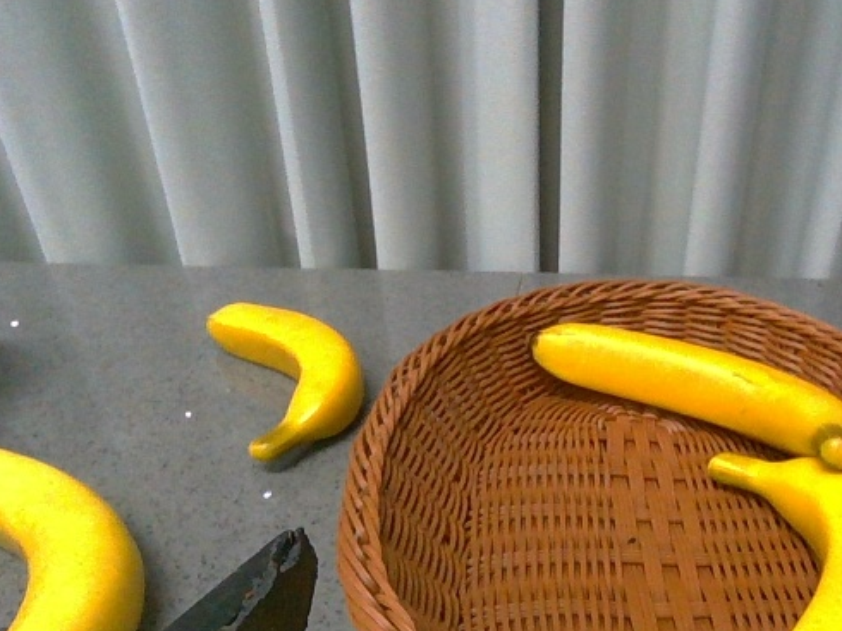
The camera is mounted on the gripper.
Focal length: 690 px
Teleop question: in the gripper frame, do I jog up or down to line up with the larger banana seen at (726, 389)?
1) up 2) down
2
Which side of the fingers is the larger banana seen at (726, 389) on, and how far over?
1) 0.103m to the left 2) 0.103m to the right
2
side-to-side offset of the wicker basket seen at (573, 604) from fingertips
0.016m to the right
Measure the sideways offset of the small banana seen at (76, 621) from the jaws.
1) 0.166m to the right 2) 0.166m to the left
2
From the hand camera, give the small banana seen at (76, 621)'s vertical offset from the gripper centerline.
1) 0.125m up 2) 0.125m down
2
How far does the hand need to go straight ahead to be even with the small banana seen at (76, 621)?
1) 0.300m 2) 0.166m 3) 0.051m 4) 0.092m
4
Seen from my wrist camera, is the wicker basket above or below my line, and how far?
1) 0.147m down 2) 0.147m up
1
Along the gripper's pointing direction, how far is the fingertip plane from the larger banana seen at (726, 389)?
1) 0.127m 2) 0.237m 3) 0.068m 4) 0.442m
2
